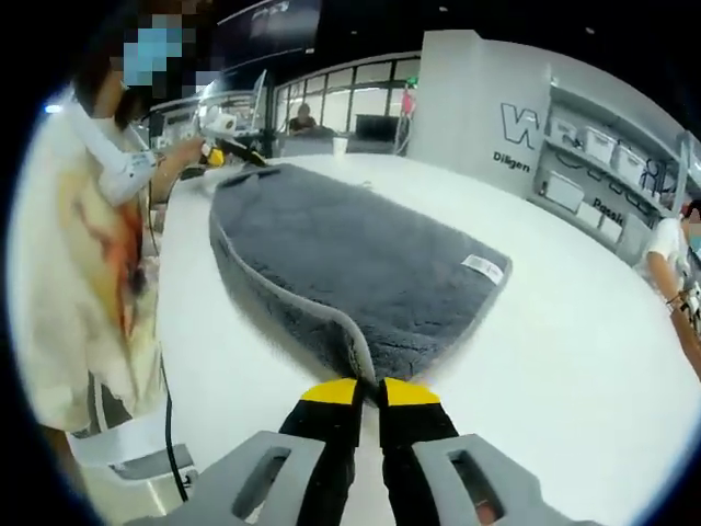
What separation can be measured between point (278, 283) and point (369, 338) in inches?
3.67

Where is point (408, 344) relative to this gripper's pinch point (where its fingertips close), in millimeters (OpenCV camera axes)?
(19, -8, 19)

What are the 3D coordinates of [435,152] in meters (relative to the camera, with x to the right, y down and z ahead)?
(0.915, -1.519, 2.552)

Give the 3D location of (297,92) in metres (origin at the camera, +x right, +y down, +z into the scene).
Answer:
(-1.745, -4.820, 4.629)

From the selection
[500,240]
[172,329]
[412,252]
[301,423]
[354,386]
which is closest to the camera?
[301,423]

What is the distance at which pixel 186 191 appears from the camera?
447 mm

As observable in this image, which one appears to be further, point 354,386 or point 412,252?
point 412,252

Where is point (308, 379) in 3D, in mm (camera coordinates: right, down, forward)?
(-33, 64, 128)

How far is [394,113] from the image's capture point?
3.29 m

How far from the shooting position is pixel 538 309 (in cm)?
20.2

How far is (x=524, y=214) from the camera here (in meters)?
0.57

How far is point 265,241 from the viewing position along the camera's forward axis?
246 mm

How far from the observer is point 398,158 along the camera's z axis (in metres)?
1.15

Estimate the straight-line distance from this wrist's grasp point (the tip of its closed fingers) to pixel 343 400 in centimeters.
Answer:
4.8

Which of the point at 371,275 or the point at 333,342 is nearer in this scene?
the point at 333,342

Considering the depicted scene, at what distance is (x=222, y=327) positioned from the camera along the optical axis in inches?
5.85

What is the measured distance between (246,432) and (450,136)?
308.0 cm

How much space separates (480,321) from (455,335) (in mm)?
41

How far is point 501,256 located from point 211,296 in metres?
0.34

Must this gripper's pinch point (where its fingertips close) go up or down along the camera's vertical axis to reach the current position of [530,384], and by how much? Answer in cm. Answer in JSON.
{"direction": "down", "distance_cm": 2.9}

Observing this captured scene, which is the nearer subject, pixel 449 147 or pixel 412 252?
pixel 412 252

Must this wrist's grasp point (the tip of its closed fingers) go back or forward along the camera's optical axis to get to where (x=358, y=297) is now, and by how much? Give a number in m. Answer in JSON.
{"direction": "forward", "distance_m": 0.058}

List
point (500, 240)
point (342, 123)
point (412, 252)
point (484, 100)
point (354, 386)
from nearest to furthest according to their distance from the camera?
point (354, 386), point (412, 252), point (500, 240), point (484, 100), point (342, 123)

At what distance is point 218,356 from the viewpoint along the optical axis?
0.13 meters

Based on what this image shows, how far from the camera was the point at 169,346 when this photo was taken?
122 millimetres

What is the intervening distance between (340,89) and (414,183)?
4917 millimetres

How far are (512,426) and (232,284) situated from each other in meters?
0.25
